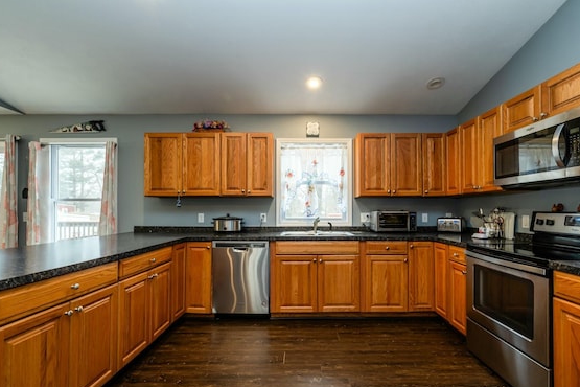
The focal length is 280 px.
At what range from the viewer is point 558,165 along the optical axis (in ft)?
5.78

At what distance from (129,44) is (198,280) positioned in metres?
2.39

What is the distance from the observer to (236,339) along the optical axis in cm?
255

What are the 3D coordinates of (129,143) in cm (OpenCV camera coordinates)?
(-210, -64, 383)

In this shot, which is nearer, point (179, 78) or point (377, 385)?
point (377, 385)

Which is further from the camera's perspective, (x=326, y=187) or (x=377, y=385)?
(x=326, y=187)

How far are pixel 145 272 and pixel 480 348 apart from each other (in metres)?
2.69

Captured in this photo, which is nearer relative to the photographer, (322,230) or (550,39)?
(550,39)

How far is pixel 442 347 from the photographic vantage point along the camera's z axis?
2316mm

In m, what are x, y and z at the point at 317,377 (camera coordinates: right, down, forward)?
(0.20, 1.30, 1.93)

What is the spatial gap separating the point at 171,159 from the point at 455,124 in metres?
3.65

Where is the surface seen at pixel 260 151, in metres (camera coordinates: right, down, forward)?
(-0.34, -0.50, 3.42)

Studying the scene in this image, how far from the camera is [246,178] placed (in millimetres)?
3412

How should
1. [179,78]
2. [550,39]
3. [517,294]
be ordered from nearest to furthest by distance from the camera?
[517,294] < [550,39] < [179,78]

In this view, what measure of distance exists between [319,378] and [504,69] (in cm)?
340

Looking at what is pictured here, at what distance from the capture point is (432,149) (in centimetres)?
336

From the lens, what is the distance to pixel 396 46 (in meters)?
2.67

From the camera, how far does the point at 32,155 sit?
12.3ft

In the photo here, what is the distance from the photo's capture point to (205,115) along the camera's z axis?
3.79m

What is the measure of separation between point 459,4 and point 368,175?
1.77 metres

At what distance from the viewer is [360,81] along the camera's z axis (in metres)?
3.13

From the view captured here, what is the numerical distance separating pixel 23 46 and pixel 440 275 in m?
4.63

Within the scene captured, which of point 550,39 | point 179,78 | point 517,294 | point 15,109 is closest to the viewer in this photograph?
point 517,294
